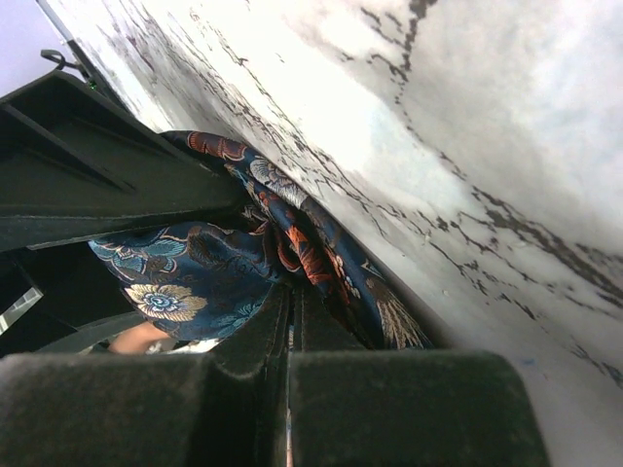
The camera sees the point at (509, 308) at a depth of 2.5 inches.
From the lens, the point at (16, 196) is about 4.6 inches away.
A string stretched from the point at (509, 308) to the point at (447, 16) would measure 1.8 inches.
